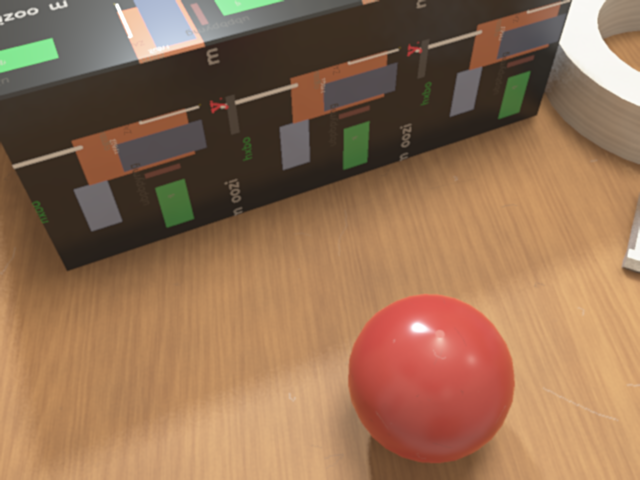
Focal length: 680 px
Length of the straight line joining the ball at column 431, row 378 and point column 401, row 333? 13 mm
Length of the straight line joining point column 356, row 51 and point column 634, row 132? 112 mm
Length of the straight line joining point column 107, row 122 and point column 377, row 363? 100 mm
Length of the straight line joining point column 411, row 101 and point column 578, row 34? 83 mm
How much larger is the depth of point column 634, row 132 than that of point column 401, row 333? 84 mm
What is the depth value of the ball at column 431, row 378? 156 mm
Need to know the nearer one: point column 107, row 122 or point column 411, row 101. point column 107, row 122
